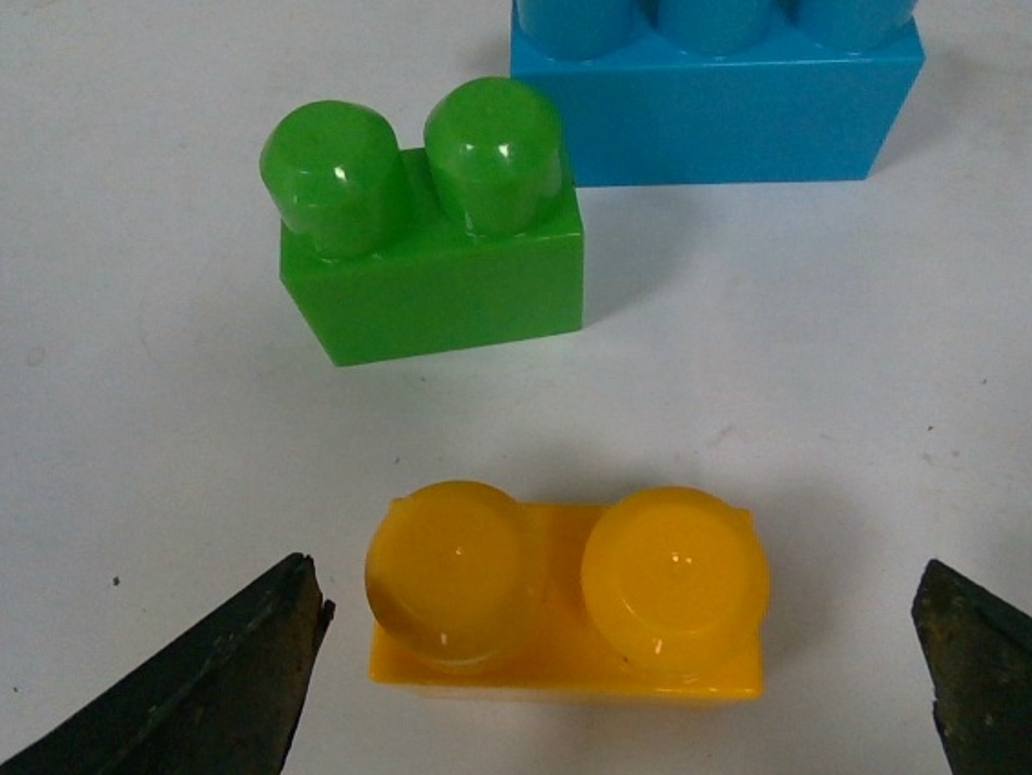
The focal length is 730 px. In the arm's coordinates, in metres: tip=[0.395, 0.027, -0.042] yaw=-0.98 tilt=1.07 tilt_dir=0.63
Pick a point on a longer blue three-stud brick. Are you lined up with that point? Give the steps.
Longer blue three-stud brick: pixel (715, 93)
Where the gripper would land if lowered straight down: (612, 580)
Gap right in the picture ≈ 0.030 m
Gap up in the picture ≈ 0.124 m
Picture right, in the arm's axes = (cos(yaw), sin(yaw)) = (cos(-0.98), sin(-0.98)) = (0.557, -0.830)
Picture up, in the arm's axes = (-sin(yaw), cos(yaw)) = (0.830, 0.557)
Move = gap right × picture right + gap up × picture up = 0.030 × (0.557, -0.830) + 0.124 × (0.830, 0.557) = (0.120, 0.044) m
Target = tip + move = (0.395, 0.027) + (0.120, 0.044) = (0.515, 0.071) m
Distance to move = √(0.120² + 0.044²) = 0.128 m
Lined up (within 0.02 m)? 0.128 ≥ 0.02, so no
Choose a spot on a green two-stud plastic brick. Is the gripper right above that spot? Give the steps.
Green two-stud plastic brick: pixel (434, 247)
Where the gripper would land if lowered straight down: (612, 580)
Gap right in the picture ≈ -0.032 m
Gap up in the picture ≈ 0.072 m
Picture right, in the arm's axes = (cos(yaw), sin(yaw)) = (cos(-0.98), sin(-0.98)) = (0.557, -0.830)
Picture up, in the arm's axes = (-sin(yaw), cos(yaw)) = (0.830, 0.557)
Move = gap right × picture right + gap up × picture up = -0.032 × (0.557, -0.830) + 0.072 × (0.830, 0.557) = (0.042, 0.067) m
Target = tip + move = (0.395, 0.027) + (0.042, 0.067) = (0.437, 0.094) m
Distance to move = √(0.042² + 0.067²) = 0.079 m
Lined up (within 0.02 m)? 0.079 ≥ 0.02, so no
